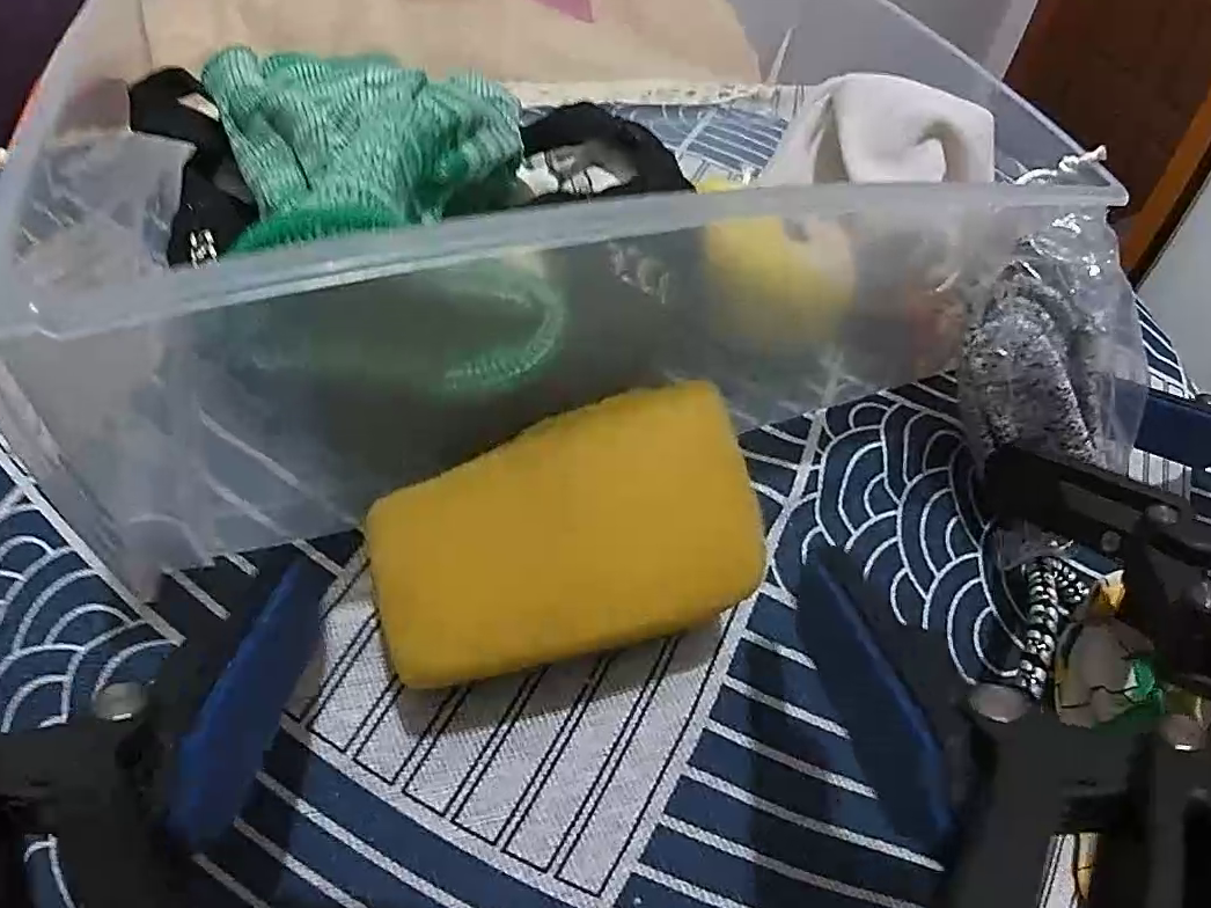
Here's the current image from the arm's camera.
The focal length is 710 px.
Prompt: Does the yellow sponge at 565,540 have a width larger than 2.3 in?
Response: nope

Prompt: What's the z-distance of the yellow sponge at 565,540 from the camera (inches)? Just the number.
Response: 4.2

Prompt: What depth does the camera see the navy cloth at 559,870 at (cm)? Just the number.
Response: 10.0

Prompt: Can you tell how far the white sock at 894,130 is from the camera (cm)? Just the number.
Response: 17.0

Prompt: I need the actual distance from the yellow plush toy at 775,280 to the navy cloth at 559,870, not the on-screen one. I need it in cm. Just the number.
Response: 10.8

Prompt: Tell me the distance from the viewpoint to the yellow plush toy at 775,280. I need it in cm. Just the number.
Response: 11.7

